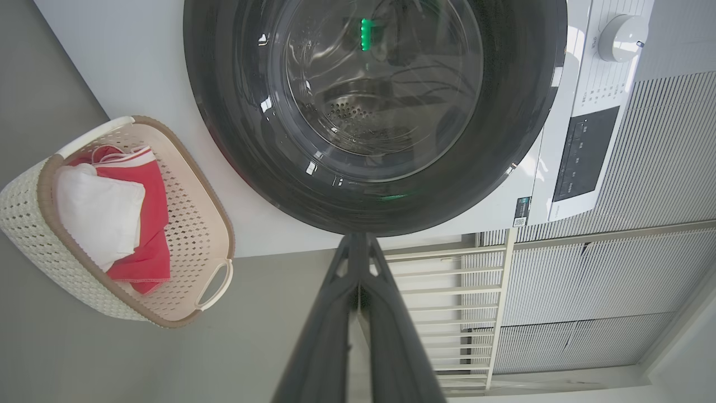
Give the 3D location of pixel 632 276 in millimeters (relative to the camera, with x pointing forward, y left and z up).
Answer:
(1946, -2008, -444)

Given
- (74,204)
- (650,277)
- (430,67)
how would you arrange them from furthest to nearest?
1. (650,277)
2. (430,67)
3. (74,204)

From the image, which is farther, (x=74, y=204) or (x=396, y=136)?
(x=396, y=136)

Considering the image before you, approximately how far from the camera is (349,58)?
41.6cm

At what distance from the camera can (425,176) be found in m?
0.46

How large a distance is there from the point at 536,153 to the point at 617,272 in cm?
222.4

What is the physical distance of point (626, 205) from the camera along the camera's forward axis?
1632 millimetres

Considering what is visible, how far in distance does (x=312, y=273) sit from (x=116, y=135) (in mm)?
1054

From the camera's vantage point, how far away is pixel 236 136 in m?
0.42

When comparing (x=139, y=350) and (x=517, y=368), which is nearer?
(x=139, y=350)

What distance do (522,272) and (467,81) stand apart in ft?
6.66

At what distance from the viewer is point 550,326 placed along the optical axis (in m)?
2.36

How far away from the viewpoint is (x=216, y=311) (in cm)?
68.4

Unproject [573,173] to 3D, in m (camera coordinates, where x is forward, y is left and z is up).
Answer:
(0.487, -0.385, 0.079)

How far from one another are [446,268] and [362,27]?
191.4cm

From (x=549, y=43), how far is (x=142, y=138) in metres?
0.60

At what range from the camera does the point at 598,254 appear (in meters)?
1.86

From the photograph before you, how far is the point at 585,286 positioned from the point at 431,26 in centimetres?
246.0

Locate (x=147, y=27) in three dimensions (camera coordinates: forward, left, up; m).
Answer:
(0.365, 0.309, 0.273)

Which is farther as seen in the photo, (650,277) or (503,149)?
(650,277)

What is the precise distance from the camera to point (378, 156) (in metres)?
0.48

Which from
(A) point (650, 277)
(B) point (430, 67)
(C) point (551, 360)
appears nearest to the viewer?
(B) point (430, 67)

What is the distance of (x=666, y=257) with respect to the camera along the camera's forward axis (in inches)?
71.59
